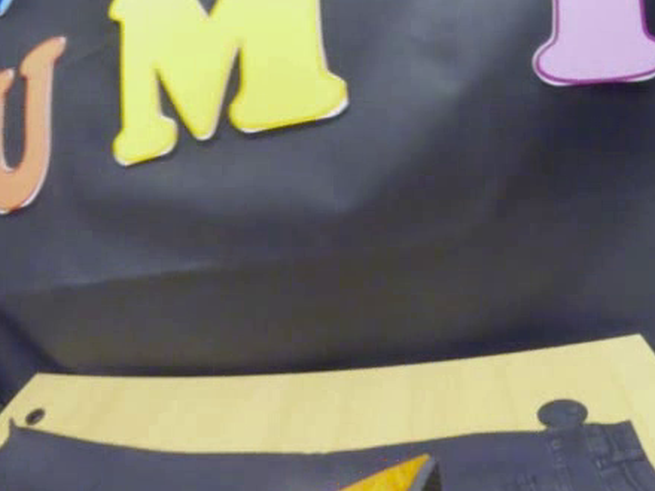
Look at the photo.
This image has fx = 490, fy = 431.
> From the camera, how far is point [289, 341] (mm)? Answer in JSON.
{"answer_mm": 667}
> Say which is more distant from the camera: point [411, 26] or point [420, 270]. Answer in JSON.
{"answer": "point [420, 270]"}
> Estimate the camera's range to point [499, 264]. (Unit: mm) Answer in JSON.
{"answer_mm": 559}
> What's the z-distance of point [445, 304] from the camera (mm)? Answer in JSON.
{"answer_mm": 595}
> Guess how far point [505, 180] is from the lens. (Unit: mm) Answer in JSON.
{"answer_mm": 518}
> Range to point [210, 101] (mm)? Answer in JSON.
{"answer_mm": 577}
